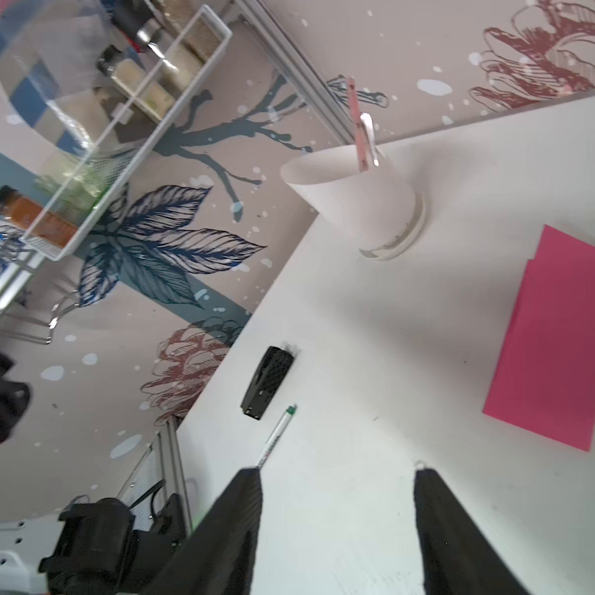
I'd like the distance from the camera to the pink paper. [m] 0.248 m
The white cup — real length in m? 0.180 m
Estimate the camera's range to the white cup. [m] 0.417 m
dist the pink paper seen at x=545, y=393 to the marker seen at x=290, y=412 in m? 0.314 m
